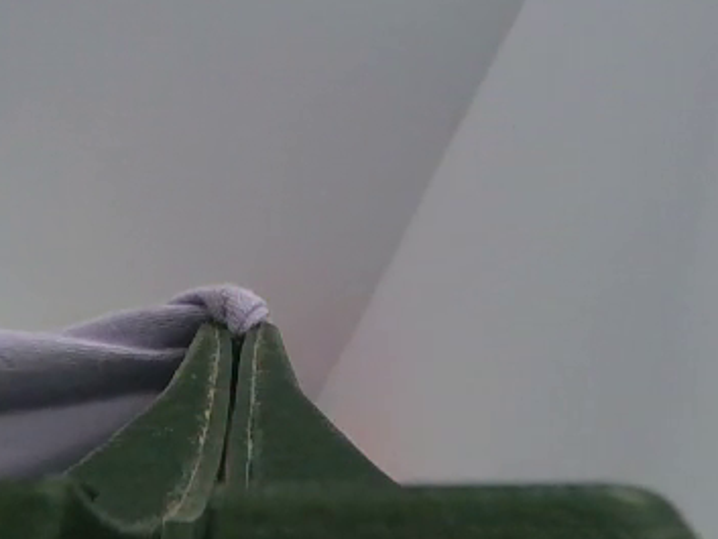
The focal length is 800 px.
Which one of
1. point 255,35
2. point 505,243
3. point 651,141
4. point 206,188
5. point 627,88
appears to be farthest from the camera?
point 206,188

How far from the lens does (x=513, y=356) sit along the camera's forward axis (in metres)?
0.697

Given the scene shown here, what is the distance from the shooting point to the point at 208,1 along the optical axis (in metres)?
0.804

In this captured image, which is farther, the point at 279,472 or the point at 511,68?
the point at 511,68

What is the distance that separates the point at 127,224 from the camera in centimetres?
89.7

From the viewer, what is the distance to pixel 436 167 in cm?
94.0

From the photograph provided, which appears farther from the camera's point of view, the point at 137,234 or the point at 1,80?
the point at 137,234

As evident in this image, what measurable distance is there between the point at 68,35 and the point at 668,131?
1.890 feet

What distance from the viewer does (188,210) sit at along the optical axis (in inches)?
35.54

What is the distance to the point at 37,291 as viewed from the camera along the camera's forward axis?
91.4 cm

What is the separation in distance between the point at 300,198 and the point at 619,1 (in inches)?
15.50

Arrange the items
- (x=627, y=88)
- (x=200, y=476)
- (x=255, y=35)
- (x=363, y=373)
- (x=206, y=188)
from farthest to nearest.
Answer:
1. (x=363, y=373)
2. (x=206, y=188)
3. (x=255, y=35)
4. (x=627, y=88)
5. (x=200, y=476)

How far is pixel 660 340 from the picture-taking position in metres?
0.556

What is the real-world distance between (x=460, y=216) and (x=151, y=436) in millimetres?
783

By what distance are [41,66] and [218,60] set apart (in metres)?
0.186

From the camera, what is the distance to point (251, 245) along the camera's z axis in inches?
36.86

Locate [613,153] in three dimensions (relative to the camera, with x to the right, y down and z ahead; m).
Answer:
(0.202, -0.093, 0.658)

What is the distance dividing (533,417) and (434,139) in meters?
0.384

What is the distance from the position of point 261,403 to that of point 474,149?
2.619ft

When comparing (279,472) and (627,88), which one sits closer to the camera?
(279,472)

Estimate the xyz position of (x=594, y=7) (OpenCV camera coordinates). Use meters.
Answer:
(0.214, -0.240, 0.744)

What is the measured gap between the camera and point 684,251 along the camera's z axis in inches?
21.94

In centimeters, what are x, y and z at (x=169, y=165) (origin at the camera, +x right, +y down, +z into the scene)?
(-21.2, -11.6, 87.5)
